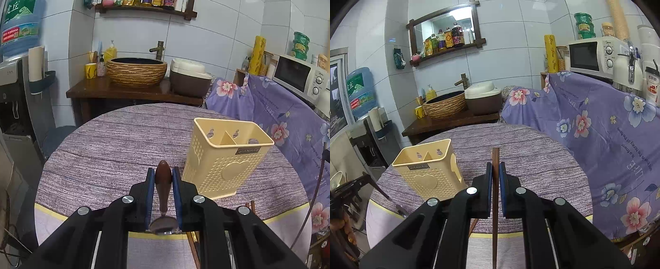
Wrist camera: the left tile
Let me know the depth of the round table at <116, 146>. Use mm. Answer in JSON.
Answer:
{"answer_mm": 376}
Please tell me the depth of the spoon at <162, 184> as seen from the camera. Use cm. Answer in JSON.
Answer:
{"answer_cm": 11.6}
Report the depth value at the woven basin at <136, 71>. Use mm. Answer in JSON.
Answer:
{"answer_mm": 716}
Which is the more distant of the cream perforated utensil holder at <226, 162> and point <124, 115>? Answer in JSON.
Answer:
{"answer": "point <124, 115>"}
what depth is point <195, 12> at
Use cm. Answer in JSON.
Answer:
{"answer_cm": 83.7}
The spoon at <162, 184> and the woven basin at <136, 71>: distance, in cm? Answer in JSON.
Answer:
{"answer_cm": 72.1}
